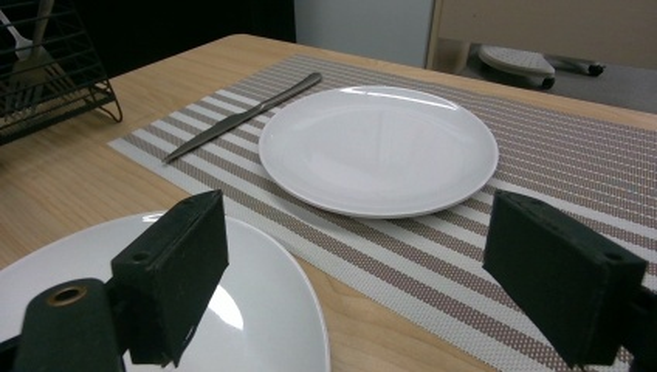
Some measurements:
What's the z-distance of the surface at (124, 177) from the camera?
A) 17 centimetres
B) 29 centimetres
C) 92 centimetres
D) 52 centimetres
B
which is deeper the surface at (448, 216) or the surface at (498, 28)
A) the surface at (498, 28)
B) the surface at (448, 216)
A
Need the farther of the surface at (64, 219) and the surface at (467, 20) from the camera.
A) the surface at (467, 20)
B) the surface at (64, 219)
A
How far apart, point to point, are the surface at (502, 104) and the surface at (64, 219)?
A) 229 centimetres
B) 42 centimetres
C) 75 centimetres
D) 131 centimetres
B
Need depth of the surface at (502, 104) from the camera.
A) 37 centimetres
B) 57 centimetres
A
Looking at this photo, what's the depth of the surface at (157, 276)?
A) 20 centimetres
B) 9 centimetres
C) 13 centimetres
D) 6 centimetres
D
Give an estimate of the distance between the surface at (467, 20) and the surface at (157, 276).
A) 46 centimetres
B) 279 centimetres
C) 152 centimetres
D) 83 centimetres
C
